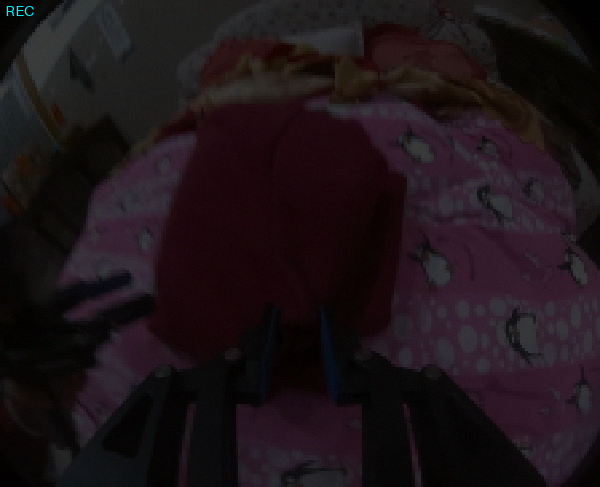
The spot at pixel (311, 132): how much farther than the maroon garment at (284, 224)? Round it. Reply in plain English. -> Measured from the camera, the spot at pixel (311, 132) sits behind the maroon garment at (284, 224) by 3 centimetres.
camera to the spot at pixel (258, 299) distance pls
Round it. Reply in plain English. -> From the lens, the spot at pixel (258, 299) is about 15 centimetres away.
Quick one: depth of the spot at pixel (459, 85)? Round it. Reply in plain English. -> The depth of the spot at pixel (459, 85) is 26 centimetres.
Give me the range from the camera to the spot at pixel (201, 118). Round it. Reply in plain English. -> In camera coordinates, the spot at pixel (201, 118) has a depth of 33 centimetres.
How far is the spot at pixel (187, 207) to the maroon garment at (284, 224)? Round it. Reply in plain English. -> A string stretched from the spot at pixel (187, 207) to the maroon garment at (284, 224) would measure 10 centimetres.
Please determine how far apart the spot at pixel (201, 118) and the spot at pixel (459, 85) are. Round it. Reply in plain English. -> The estimated distance from the spot at pixel (459, 85) to the spot at pixel (201, 118) is 47 centimetres.
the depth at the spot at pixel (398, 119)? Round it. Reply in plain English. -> The estimated depth of the spot at pixel (398, 119) from the camera is 23 centimetres.
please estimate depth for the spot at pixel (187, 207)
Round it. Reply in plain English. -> The range from the camera to the spot at pixel (187, 207) is 18 centimetres.
